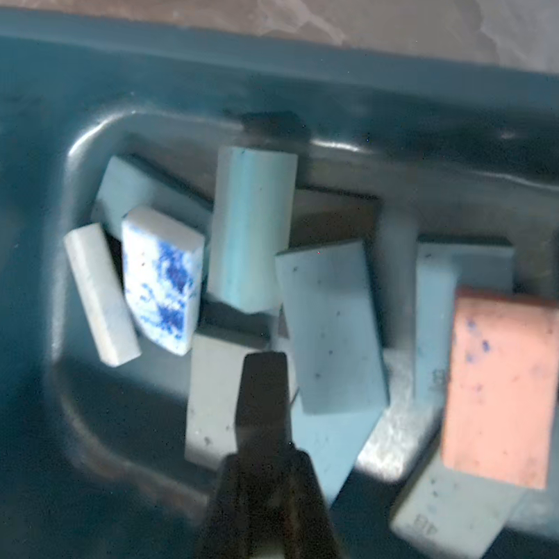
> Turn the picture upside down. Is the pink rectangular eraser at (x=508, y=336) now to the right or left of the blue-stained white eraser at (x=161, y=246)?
left
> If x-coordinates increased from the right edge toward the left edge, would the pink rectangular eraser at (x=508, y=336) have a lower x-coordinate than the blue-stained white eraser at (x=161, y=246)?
yes
